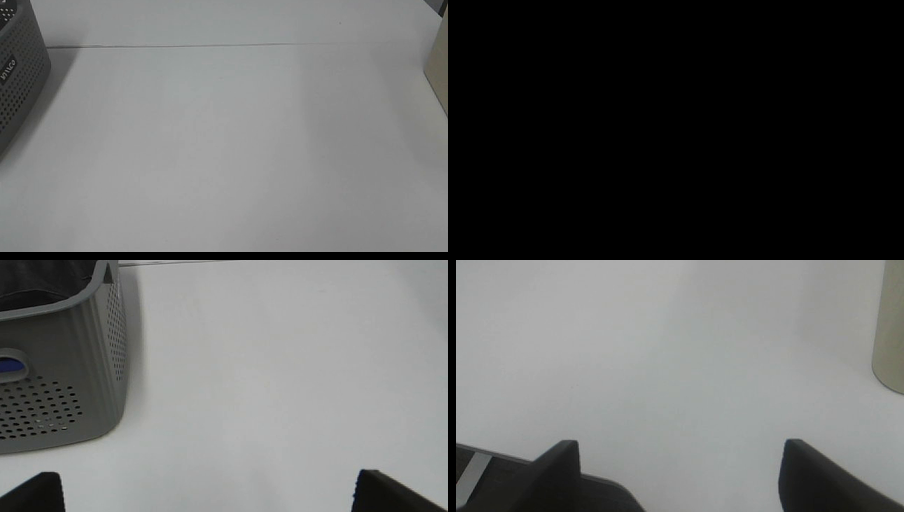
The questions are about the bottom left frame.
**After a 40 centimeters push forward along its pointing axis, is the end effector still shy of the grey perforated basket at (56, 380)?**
Nope.

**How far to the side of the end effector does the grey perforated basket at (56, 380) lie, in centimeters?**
13.8 to the left

